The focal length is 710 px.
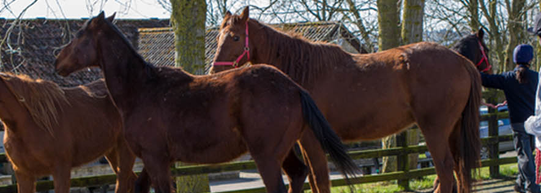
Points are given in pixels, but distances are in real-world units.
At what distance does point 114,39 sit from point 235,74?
3.84ft

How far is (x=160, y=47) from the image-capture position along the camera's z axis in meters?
31.5

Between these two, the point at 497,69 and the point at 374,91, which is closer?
the point at 374,91

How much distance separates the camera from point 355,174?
20.1 ft

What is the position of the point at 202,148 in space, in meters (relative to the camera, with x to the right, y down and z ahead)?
(-0.58, 0.44, 6.01)

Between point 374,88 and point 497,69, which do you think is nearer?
point 374,88

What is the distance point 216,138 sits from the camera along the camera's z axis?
597 cm

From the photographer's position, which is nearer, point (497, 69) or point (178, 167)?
point (178, 167)

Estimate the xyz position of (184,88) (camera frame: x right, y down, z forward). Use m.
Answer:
(-0.75, -0.07, 6.21)

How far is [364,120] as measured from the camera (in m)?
7.37

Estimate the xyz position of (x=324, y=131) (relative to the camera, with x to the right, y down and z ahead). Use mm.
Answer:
(455, 296, 5976)

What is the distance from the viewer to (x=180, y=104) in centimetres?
608

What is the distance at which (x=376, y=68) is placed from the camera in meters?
7.48

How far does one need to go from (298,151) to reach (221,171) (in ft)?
3.26

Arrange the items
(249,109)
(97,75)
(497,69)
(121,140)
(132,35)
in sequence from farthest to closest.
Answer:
1. (497,69)
2. (132,35)
3. (97,75)
4. (121,140)
5. (249,109)

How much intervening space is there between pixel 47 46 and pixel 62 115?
20.8 meters

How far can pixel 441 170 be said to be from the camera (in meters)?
7.25

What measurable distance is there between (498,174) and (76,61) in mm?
7581

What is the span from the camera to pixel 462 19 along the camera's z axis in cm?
3160

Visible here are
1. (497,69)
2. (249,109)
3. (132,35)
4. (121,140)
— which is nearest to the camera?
(249,109)

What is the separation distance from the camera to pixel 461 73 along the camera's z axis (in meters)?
7.47

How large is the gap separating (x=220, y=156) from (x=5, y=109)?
6.45ft

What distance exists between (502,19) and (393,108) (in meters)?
27.3
